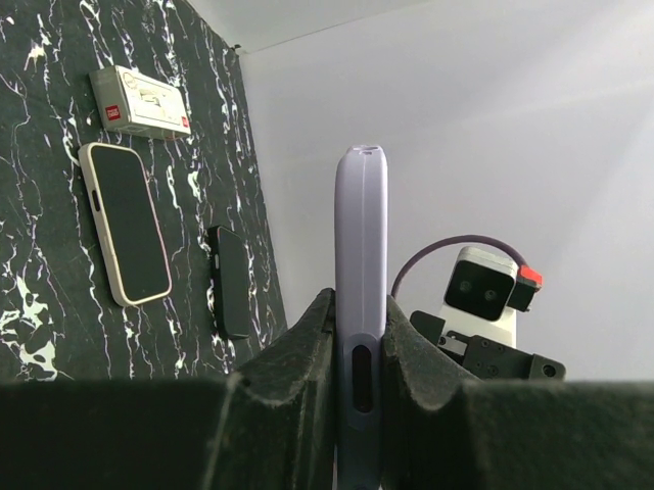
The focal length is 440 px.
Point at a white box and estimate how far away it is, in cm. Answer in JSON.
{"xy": [142, 111], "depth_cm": 43.6}
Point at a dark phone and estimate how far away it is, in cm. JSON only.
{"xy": [230, 262], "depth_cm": 60.4}
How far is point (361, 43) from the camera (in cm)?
82.4
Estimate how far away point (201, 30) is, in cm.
68.6
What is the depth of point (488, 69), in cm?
77.6
